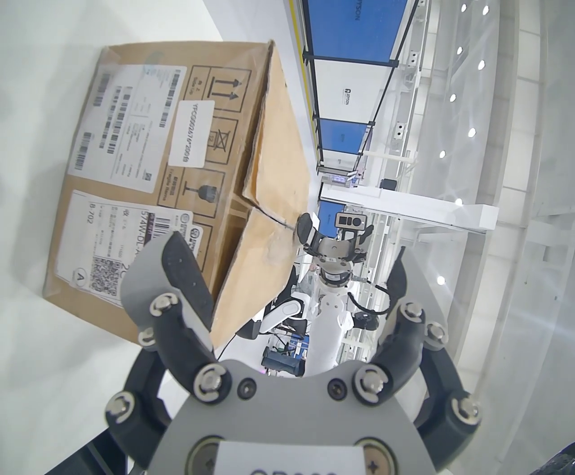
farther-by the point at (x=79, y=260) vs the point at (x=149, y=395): 4 in
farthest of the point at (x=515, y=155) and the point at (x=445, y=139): The point at (x=445, y=139)
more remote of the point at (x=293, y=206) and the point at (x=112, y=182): The point at (x=293, y=206)
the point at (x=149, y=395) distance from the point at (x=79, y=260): 6 in
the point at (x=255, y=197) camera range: 7 in
